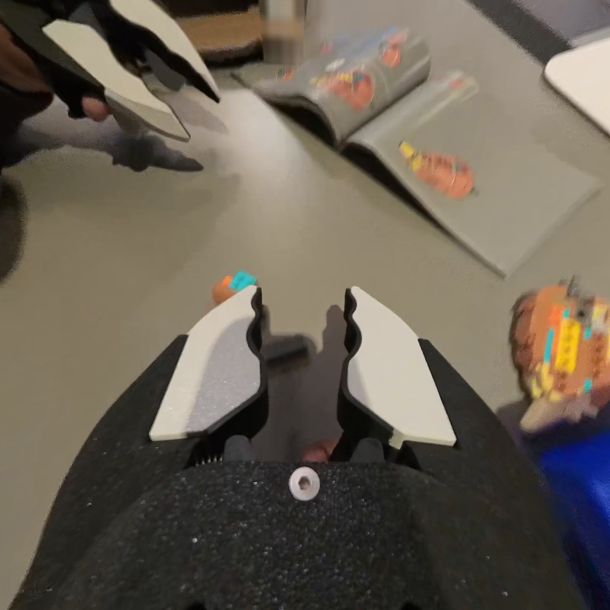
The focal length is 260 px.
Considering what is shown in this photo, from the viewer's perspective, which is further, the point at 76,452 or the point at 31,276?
the point at 31,276

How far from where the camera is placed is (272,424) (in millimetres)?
170

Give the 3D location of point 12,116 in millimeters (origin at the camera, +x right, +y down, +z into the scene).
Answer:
(-266, -171, 232)

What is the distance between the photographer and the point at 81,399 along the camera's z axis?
0.601 ft

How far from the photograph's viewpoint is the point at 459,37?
29.0 cm

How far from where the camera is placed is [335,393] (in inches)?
6.83

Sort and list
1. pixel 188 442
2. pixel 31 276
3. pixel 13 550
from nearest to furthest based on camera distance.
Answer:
1. pixel 188 442
2. pixel 13 550
3. pixel 31 276

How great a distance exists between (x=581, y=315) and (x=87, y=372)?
34.1 cm

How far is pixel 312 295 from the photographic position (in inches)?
7.81

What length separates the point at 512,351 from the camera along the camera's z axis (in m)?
0.175

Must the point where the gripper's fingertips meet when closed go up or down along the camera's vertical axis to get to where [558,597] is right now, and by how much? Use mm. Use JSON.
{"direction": "down", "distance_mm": 55}

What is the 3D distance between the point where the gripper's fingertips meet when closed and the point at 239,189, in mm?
150

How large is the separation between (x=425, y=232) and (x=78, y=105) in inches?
11.44

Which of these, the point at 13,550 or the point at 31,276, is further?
the point at 31,276

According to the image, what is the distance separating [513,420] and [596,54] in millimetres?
378

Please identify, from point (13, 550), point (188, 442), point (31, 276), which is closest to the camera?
point (188, 442)

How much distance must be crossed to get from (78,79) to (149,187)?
0.273ft

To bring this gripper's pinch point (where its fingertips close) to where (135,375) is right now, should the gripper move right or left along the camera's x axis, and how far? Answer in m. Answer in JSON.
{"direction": "left", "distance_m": 0.123}

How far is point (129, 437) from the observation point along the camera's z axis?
60 mm

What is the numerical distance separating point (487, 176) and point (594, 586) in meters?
0.268

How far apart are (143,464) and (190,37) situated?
18.45 inches

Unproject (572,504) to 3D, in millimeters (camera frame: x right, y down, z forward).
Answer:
(124, 92, 119)

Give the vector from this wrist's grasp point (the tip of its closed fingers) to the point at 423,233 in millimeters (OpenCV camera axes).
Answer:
(98, -50, 65)

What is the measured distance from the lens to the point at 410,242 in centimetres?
20.8

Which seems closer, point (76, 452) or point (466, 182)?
point (76, 452)

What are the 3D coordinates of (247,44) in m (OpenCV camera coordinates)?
(-0.063, -0.285, 0.279)

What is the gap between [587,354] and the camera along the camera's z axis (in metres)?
0.154
